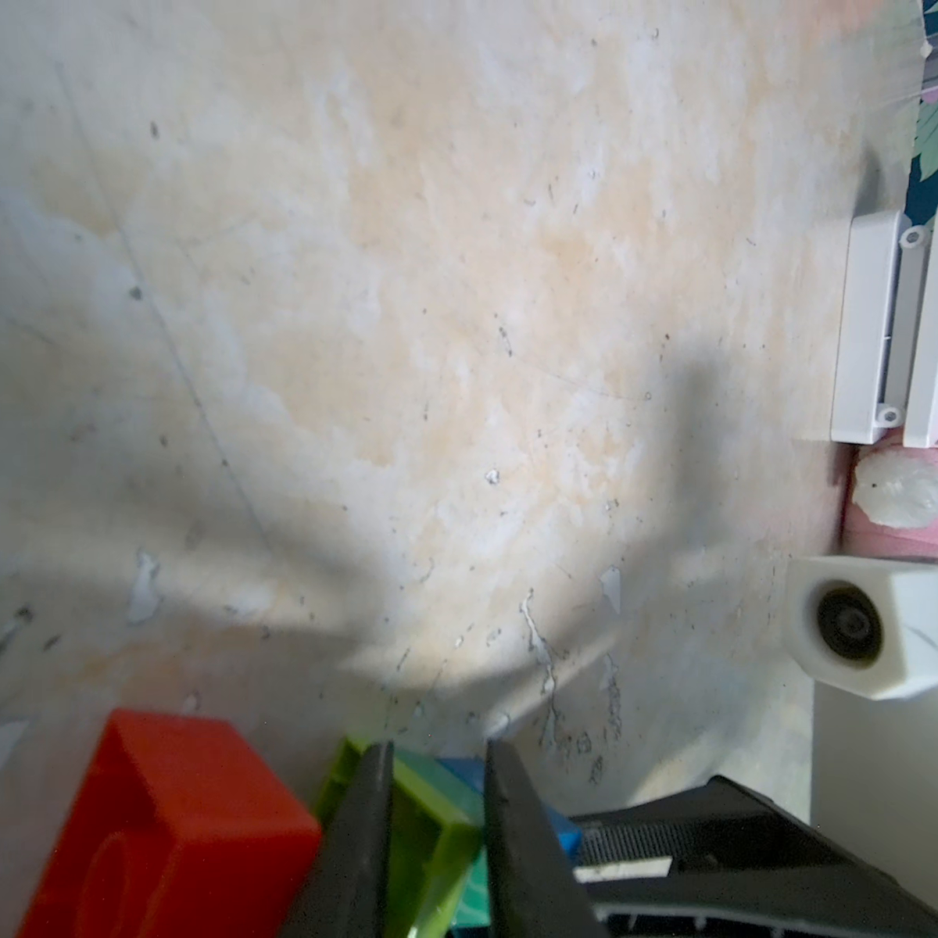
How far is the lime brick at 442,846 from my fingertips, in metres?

approx 0.013 metres

